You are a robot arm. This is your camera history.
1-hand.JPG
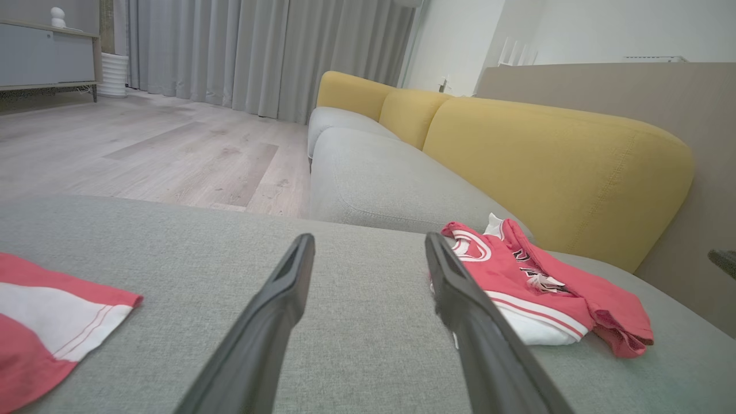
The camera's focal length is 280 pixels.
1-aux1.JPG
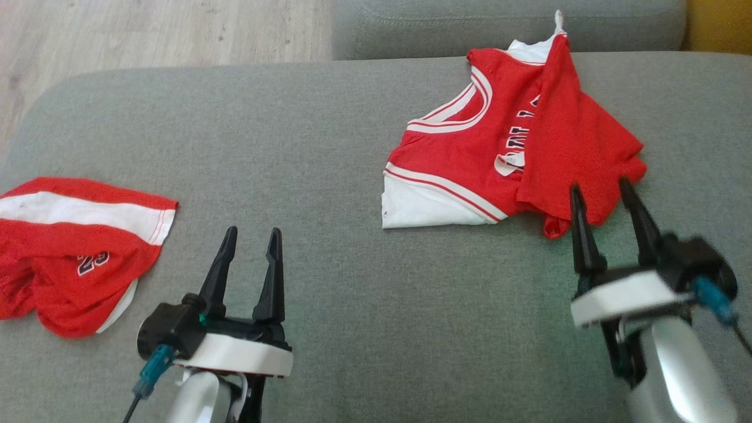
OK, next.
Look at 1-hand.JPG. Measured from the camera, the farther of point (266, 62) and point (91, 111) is point (266, 62).
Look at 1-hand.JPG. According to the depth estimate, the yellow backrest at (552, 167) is 0.78 meters from the camera.
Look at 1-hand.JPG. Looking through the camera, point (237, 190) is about 1.31 meters away.
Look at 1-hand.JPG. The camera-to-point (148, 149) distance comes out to 1.50 meters.
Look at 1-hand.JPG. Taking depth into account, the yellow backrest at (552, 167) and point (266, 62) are 3.25 meters apart.
